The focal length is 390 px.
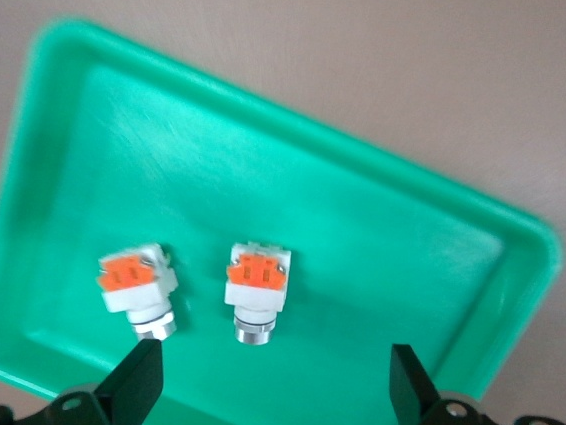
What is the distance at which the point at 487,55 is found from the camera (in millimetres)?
225

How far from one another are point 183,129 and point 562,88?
234mm

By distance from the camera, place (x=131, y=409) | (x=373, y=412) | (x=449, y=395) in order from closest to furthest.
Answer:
(x=131, y=409) < (x=449, y=395) < (x=373, y=412)

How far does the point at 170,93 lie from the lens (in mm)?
248

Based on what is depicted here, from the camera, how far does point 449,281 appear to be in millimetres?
253

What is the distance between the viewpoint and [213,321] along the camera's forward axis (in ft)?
0.919

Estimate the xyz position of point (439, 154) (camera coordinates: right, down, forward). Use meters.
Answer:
(0.098, -0.036, 0.239)

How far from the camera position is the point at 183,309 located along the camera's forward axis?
28.0 cm

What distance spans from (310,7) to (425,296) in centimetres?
19.8

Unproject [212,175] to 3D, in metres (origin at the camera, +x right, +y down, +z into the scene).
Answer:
(-0.046, -0.024, 0.257)

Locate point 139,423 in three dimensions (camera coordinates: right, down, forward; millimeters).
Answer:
(-49, 72, 132)

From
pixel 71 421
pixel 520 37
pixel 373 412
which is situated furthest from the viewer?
pixel 373 412

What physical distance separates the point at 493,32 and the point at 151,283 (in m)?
0.256

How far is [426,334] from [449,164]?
0.386 ft

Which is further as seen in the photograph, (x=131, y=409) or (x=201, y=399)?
(x=201, y=399)

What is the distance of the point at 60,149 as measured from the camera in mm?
262

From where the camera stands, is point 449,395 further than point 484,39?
Yes

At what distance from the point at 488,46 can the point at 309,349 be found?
22.8cm

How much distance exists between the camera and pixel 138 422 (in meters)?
0.130

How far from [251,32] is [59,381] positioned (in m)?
0.278

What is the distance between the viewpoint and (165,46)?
244mm

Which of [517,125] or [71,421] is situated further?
[517,125]

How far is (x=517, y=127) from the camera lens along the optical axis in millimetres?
231
